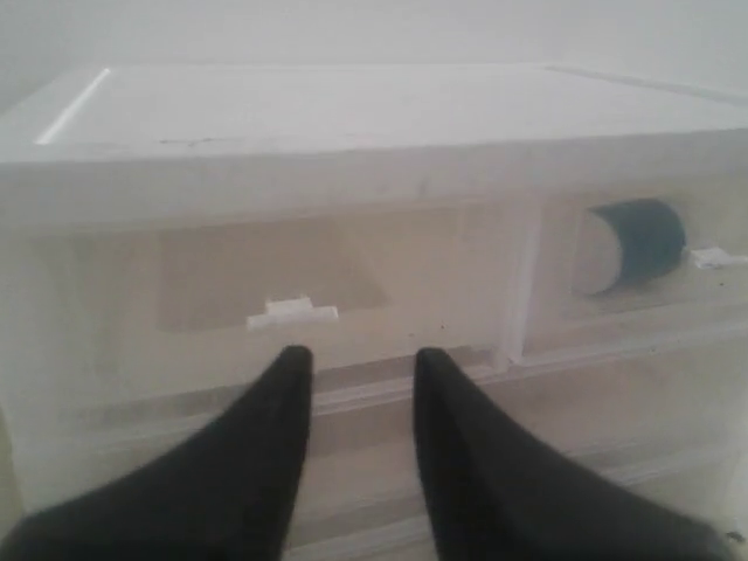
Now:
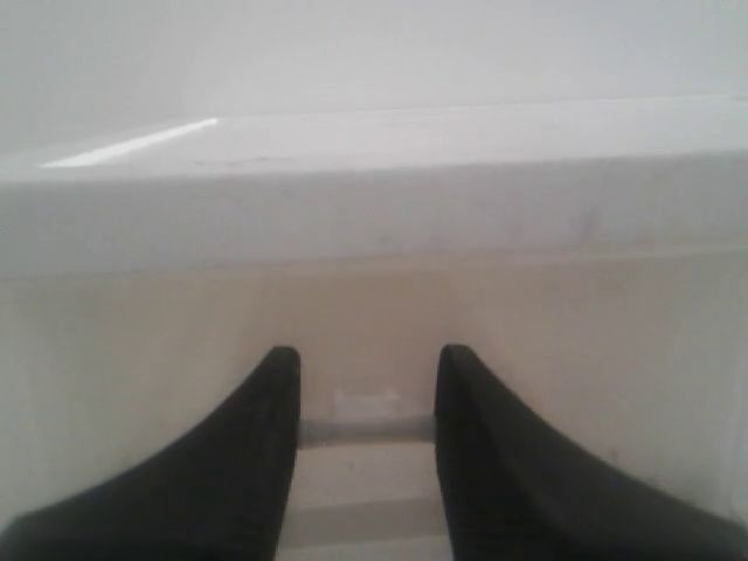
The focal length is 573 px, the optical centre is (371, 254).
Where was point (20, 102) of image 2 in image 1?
out of view
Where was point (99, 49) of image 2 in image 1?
out of view
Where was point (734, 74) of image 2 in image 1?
[542, 44]
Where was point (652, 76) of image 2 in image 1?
[480, 44]
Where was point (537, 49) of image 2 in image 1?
[389, 18]
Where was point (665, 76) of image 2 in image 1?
[490, 45]
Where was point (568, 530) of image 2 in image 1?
on the gripper
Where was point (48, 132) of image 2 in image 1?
out of view
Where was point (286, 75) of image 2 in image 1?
[167, 31]
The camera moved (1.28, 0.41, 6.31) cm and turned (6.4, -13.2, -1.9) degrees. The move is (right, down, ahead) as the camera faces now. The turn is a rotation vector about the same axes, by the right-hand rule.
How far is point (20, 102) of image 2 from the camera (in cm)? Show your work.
Same point in image 1: out of view, so can't triangulate
Depth by eye ~ 32.8 cm
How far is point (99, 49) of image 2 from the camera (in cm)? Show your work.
Same point in image 1: out of view, so can't triangulate
Depth by eye ~ 32.3 cm
